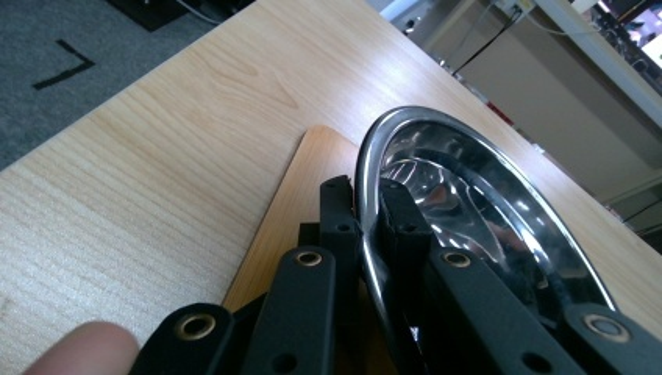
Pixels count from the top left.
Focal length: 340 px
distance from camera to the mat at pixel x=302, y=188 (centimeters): 14.1
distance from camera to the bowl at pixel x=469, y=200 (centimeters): 18.4
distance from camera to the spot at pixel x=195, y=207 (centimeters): 11.5
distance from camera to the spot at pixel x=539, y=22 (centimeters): 126.1
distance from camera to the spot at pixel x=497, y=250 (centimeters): 17.8
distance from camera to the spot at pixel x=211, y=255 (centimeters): 10.9
